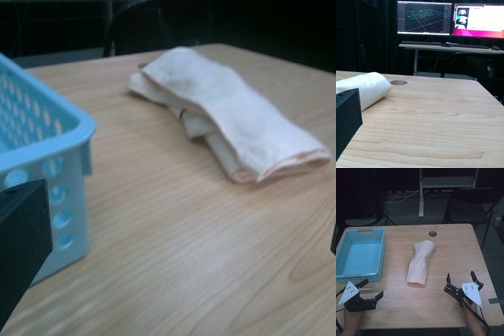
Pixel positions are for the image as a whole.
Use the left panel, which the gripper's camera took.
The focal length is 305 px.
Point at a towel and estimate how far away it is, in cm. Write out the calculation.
Location: (228, 116)
Edge pixels: (207, 145), (253, 90)
Apparent size = sqrt((253 - 207)^2 + (145 - 90)^2) = 72 px
True size ≈ 6.5 cm
Depth = focal length * true size / apparent size = 305 * 6.5 / 72 = 27.5 cm
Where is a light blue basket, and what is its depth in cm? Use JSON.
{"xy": [26, 119], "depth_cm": 20.1}
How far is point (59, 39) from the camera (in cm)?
192.9
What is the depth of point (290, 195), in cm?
23.3
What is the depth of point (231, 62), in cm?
55.4
